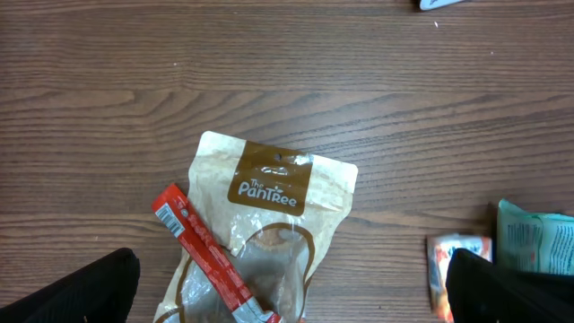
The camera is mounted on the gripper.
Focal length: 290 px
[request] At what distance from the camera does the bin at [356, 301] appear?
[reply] The camera can't see the bin from here.
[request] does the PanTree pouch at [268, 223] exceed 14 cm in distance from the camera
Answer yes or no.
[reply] yes
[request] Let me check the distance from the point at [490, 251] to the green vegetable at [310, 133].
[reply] This photo doesn't show any green vegetable.
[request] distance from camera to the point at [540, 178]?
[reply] The point at [540, 178] is at a depth of 29.2 cm.
